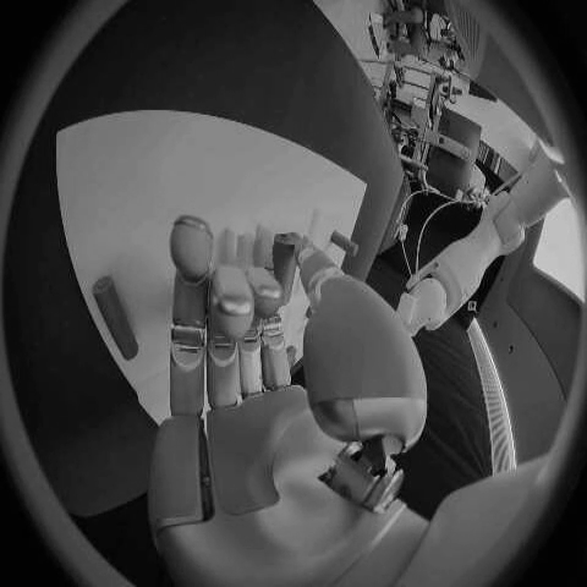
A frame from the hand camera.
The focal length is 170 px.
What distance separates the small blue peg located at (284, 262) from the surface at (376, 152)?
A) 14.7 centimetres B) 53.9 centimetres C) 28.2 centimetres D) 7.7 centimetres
C
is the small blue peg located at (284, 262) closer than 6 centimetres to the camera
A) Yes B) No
B
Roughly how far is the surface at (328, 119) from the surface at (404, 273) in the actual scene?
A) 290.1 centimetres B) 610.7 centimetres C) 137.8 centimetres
A
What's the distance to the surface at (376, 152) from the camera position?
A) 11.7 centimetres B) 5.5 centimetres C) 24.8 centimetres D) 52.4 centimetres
C
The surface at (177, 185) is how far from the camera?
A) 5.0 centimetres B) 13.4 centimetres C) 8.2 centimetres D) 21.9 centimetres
C
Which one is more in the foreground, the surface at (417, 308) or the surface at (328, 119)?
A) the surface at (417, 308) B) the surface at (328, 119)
B
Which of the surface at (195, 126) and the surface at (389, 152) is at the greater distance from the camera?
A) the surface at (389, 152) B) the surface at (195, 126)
A
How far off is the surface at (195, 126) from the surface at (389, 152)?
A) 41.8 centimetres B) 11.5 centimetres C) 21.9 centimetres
A
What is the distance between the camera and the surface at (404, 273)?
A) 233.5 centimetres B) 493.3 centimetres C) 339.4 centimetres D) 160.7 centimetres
A
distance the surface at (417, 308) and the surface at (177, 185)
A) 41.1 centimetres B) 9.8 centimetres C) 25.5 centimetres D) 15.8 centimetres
A
